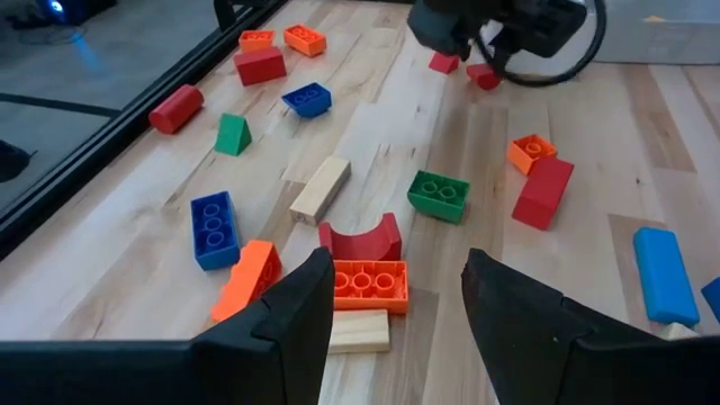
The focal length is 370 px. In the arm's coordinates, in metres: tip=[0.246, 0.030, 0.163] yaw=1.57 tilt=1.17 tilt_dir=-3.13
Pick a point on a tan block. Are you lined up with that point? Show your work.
Tan block: pixel (357, 331)
Where the gripper would land if lowered straight down: below the picture
Error right in the picture ≈ -0.018 m
Error up in the picture ≈ 0.052 m
Picture right, in the arm's axes = (cos(yaw), sin(yaw)) = (cos(1.57), sin(1.57)) = (0.001, 1.000)
Picture up, in the arm's axes = (-sin(yaw), cos(yaw)) = (-1.000, 0.001)
Move = error right × picture right + error up × picture up = -0.018 × (0.001, 1.000) + 0.052 × (-1.000, 0.001) = (-0.052, -0.018) m
New position = tip + move = (0.246, 0.030) + (-0.052, -0.018) = (0.194, 0.012) m
Length of the move = √((-0.052)² + (-0.018)²) = 0.055 m
Lined up (within 0.02 m)? 0.055 ≥ 0.02, so no
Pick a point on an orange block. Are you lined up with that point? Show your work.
Orange block: pixel (370, 282)
Where the gripper would land if lowered straight down: below the picture
Error right in the picture ≈ -0.009 m
Error up in the picture ≈ 0.083 m
Picture right, in the arm's axes = (cos(yaw), sin(yaw)) = (cos(1.57), sin(1.57)) = (0.001, 1.000)
Picture up, in the arm's axes = (-sin(yaw), cos(yaw)) = (-1.000, 0.001)
Move = error right × picture right + error up × picture up = -0.009 × (0.001, 1.000) + 0.083 × (-1.000, 0.001) = (-0.083, -0.009) m
New position = tip + move = (0.246, 0.030) + (-0.083, -0.009) = (0.163, 0.021) m
Length of the move = √((-0.083)² + (-0.009)²) = 0.083 m
Lined up (within 0.02 m)? 0.083 ≥ 0.02, so no
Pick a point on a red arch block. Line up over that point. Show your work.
Red arch block: pixel (360, 240)
Where the gripper would land if lowered straight down: below the picture
Error right in the picture ≈ -0.017 m
Error up in the picture ≈ 0.131 m
Picture right, in the arm's axes = (cos(yaw), sin(yaw)) = (cos(1.57), sin(1.57)) = (0.001, 1.000)
Picture up, in the arm's axes = (-sin(yaw), cos(yaw)) = (-1.000, 0.001)
Move = error right × picture right + error up × picture up = -0.017 × (0.001, 1.000) + 0.131 × (-1.000, 0.001) = (-0.131, -0.017) m
New position = tip + move = (0.246, 0.030) + (-0.131, -0.017) = (0.115, 0.013) m
Length of the move = √((-0.131)² + (-0.017)²) = 0.132 m
Lined up to begin with (within 0.02 m)? 0.132 ≥ 0.02, so no
